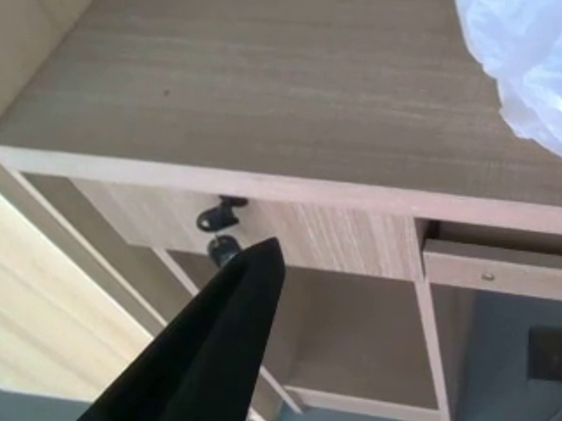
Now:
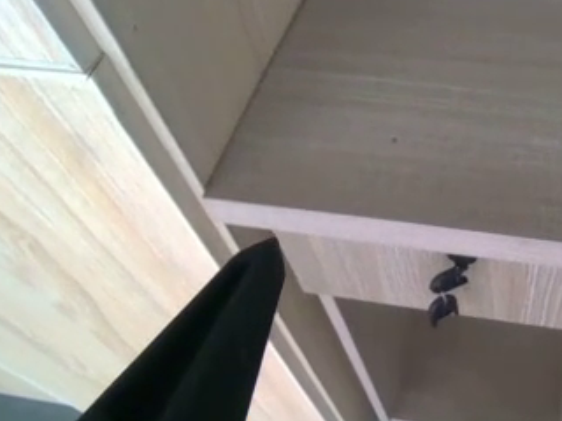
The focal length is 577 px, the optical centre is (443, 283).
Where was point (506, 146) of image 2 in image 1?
[266, 96]
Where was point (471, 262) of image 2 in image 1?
[244, 203]
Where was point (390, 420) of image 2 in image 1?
[283, 386]
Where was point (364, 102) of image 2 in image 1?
[149, 61]
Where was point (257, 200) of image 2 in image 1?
[30, 146]
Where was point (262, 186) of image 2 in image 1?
[38, 134]
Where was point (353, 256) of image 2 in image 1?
[148, 204]
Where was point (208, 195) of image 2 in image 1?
out of view
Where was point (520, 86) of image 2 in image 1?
[295, 44]
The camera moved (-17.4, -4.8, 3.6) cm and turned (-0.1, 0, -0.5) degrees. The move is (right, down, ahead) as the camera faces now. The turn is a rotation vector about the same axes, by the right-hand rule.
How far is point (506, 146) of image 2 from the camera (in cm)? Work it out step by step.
Same point in image 1: (266, 96)
Lens distortion: small
With the camera's turn undone = (266, 96) rotated by (0.1, 0, 0.5) degrees = (268, 93)
Shift in x = 268 − 506 = -238 px
Pixels from centre = 268 − 443 = -175 px
Depth = (focal length × move right − pixels from centre × move ahead) / shift = (577 × (-17.4) − (-175) × 3.6) / (-238) = (-10039.8 − (-630)) / (-238) = -9409.8 / (-238) = 39.5 cm
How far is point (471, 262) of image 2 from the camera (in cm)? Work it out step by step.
Same point in image 1: (244, 203)
Lens distortion: small
With the camera's turn undone = (244, 203) rotated by (0.1, 0, 0.5) degrees = (245, 200)
Shift in x = 245 − 471 = -226 px
Pixels from centre = 245 − 443 = -198 px
Depth = (focal length × move right − pixels from centre × move ahead) / shift = (577 × (-17.4) − (-198) × 3.6) / (-226) = (-10039.8 − (-712.8)) / (-226) = -9327 / (-226) = 41.3 cm
